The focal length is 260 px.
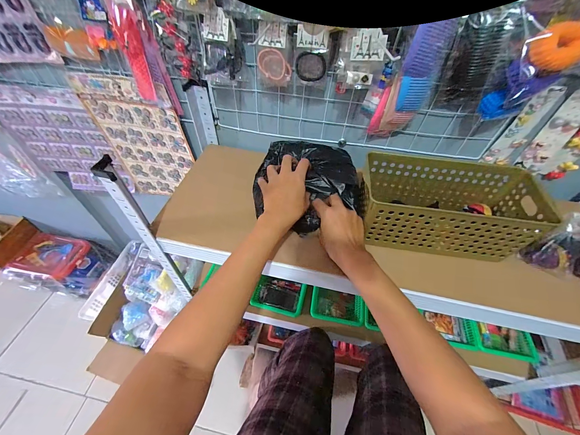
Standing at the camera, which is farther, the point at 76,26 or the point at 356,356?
the point at 356,356

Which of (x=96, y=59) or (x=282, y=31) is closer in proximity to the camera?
(x=282, y=31)

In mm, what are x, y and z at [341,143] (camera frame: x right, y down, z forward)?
(118, -168, 586)

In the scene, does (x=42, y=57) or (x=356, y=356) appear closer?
(x=42, y=57)

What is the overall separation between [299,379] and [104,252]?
107.0 cm

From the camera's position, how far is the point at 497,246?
0.417 metres

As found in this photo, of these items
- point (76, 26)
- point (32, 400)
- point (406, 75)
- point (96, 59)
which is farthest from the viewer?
point (32, 400)

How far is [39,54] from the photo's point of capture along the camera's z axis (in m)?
0.572

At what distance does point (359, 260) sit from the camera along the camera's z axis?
0.386 meters

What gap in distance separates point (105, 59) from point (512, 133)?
2.735 ft

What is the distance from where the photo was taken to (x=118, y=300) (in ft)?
2.565

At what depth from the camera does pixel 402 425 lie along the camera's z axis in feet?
1.521

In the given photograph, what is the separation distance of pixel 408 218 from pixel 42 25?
0.795 m

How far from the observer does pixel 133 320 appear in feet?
2.508

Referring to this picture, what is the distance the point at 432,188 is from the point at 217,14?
486 millimetres

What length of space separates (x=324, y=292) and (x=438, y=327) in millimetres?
293

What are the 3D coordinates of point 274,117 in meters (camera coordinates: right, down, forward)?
(-0.035, -0.226, 0.575)

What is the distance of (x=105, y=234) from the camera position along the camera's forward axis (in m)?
1.092

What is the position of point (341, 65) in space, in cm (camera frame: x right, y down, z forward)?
(8.6, -25.2, 42.5)

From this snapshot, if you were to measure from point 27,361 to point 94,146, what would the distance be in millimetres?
941

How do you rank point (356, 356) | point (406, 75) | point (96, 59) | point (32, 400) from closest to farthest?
point (406, 75) → point (96, 59) → point (356, 356) → point (32, 400)

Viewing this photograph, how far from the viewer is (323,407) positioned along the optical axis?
0.506 metres

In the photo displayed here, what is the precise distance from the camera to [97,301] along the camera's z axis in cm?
100.6
